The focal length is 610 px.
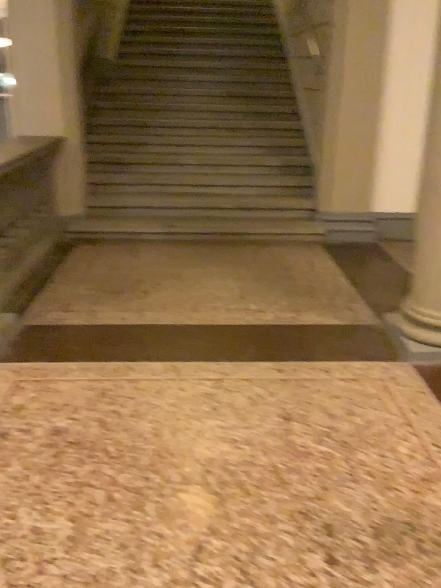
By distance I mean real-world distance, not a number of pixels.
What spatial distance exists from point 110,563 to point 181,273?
283 centimetres

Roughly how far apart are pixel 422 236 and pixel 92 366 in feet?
6.00

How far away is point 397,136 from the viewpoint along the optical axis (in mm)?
3127

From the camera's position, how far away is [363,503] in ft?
6.89

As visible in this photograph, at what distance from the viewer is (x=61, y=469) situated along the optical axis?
225cm

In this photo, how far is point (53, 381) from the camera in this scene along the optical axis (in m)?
2.88

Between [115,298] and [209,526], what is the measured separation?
2204mm

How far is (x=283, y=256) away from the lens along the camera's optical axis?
193 inches

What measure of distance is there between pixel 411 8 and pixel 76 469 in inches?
101

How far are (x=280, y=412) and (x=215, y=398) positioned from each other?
1.02ft

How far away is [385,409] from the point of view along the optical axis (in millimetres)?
2697

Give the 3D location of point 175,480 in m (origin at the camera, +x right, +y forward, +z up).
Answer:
(-0.16, 2.20, -0.67)

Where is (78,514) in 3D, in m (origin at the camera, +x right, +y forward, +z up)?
(-0.47, 2.02, -0.73)

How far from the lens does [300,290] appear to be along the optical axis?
4.13m

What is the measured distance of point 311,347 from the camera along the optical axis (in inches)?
130

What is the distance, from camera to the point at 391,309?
371cm

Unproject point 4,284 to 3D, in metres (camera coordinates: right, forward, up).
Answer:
(-1.33, 3.78, 0.06)

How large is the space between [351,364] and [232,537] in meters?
1.40
